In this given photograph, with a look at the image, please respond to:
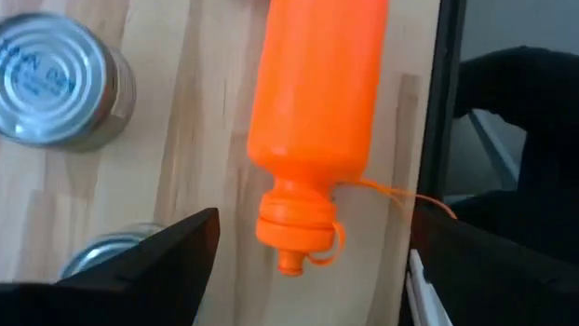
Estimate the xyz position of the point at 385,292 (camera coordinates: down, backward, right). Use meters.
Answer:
(0.095, -0.220, 0.071)

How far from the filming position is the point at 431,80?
0.230 metres

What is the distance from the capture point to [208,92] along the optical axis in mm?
221

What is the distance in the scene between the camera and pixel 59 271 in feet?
0.687

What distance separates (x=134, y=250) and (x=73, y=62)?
16.9 centimetres

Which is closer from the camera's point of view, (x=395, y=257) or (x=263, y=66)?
(x=263, y=66)

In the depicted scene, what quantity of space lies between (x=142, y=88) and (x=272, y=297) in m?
0.179

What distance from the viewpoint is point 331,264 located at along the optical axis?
0.219 meters

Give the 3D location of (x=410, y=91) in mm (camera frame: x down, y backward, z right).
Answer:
(-54, -228, 92)

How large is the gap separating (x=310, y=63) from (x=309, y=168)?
2.09 inches

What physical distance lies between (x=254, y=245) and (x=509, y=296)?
17.1 cm

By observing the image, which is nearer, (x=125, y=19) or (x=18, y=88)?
(x=18, y=88)

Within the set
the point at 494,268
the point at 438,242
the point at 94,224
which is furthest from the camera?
the point at 94,224

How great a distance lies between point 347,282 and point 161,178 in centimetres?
15.5

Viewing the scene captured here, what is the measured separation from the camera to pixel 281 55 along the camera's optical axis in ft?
0.520

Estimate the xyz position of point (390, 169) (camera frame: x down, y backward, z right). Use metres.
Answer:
(0.005, -0.224, 0.075)

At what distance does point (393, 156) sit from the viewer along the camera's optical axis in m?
0.225

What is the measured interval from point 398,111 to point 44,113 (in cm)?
23.6

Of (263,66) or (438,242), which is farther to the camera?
(263,66)

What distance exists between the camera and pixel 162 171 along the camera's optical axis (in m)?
0.217

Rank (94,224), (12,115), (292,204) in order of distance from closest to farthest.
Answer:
1. (292,204)
2. (12,115)
3. (94,224)

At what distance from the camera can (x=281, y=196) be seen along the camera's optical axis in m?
0.161

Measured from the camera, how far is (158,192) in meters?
0.216
